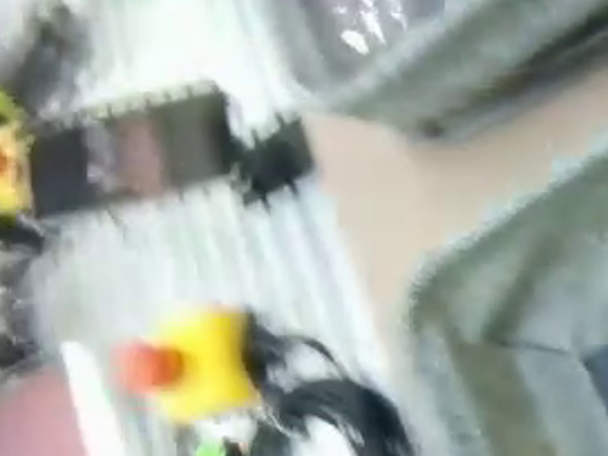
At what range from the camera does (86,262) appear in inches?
32.49

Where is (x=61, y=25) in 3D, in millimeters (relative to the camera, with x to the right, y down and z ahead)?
(-269, -217, 841)

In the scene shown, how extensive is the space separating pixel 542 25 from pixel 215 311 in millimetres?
398

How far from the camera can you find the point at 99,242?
80.7 cm

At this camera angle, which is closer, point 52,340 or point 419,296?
point 419,296

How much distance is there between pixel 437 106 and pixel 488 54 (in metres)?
0.033

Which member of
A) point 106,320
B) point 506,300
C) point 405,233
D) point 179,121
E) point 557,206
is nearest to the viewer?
point 557,206

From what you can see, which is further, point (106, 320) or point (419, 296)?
point (106, 320)

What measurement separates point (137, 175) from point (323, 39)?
272 mm

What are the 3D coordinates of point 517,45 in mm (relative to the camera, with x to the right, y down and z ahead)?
(76, -66, 280)

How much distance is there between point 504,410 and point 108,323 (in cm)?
56.2

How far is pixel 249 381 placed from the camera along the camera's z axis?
24.17 inches

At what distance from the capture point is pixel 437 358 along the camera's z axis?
0.273 meters

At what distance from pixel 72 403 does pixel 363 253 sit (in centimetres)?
44.5

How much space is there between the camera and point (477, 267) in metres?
0.276

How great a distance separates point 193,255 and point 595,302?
1.511 ft

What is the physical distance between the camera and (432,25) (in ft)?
0.875

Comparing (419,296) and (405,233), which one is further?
(405,233)

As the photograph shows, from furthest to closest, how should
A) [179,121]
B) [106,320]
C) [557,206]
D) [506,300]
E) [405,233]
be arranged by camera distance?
1. [106,320]
2. [179,121]
3. [405,233]
4. [506,300]
5. [557,206]

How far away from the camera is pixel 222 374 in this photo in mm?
592

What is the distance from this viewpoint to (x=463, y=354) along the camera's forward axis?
0.287 meters

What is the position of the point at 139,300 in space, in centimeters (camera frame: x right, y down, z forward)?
(-15.7, 6.7, 75.5)

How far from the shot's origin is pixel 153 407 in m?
0.699
